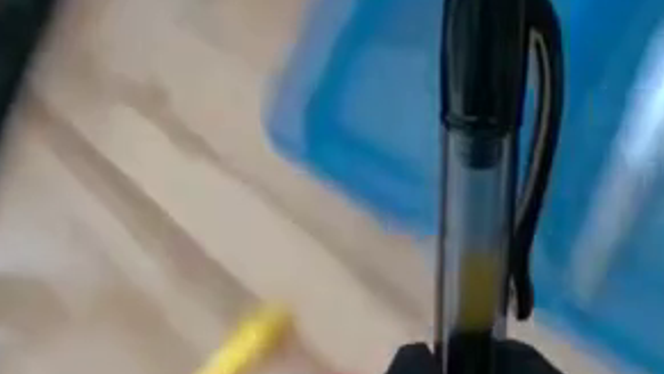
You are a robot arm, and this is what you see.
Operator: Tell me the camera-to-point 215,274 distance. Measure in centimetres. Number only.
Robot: 38.2
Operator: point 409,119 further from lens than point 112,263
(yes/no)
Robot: No.
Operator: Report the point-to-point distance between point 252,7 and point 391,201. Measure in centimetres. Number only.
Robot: 14.8
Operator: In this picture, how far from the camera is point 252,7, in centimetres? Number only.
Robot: 40.3
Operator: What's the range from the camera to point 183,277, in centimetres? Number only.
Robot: 39.7
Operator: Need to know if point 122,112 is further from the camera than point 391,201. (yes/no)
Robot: Yes.
